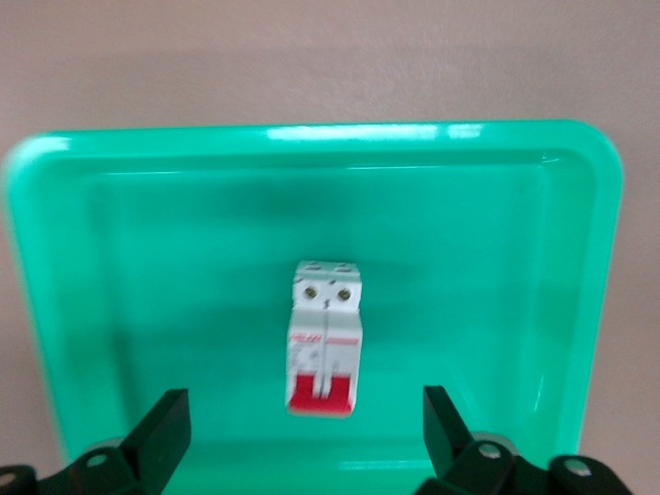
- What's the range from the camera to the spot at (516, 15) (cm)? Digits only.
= 21.4
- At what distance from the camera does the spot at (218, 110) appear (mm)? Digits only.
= 227
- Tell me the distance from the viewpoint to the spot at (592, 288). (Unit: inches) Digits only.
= 8.7
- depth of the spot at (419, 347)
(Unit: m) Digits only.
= 0.266
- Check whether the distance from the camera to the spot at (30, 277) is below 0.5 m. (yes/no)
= yes
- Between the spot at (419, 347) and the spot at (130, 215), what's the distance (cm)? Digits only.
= 20.2
